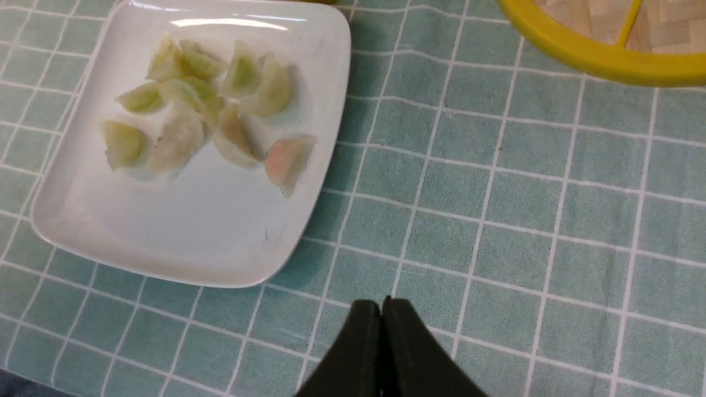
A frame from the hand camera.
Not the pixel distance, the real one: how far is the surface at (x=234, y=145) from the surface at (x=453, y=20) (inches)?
around 8 inches
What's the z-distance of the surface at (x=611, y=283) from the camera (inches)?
around 12 inches
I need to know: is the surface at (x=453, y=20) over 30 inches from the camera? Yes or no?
no
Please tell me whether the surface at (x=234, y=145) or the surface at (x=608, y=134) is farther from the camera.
the surface at (x=234, y=145)
